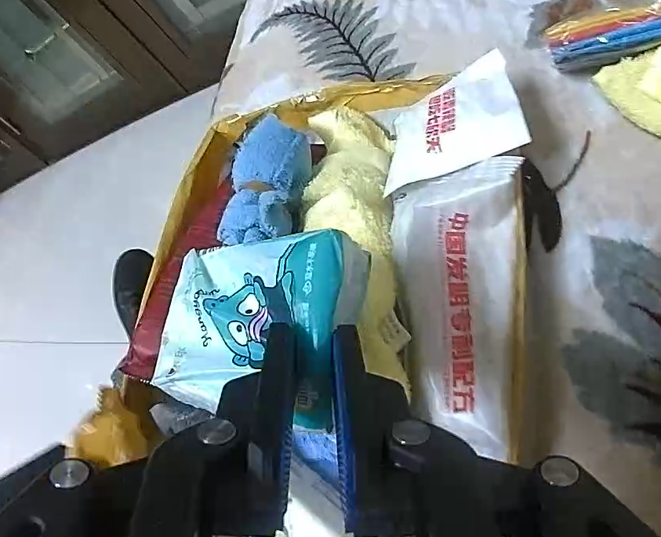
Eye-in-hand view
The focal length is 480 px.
Q: Tell me how far into the scene point (602,457) sits, measured from the camera. Give it in cm.
A: 16.2
Q: Let me know the depth of the light blue tissue pack. Give it in cm.
A: 13.6
Q: How far is it from point (648,224) over to point (9,196)? Give it in cm.
A: 233.1
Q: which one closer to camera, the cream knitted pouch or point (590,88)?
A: No cream knitted pouch in this image
